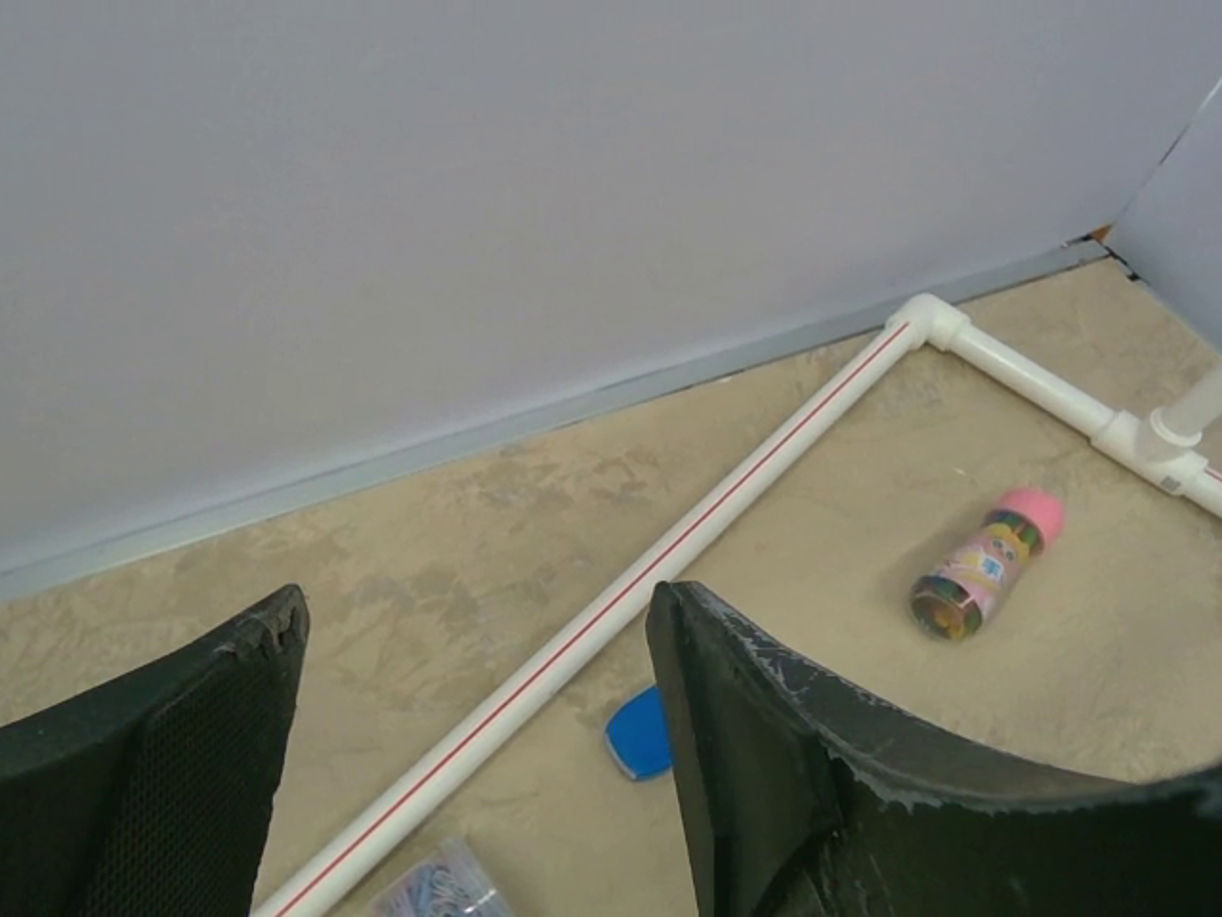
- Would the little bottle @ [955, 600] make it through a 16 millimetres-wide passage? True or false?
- false
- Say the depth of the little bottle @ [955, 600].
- Depth: 0.497 metres.
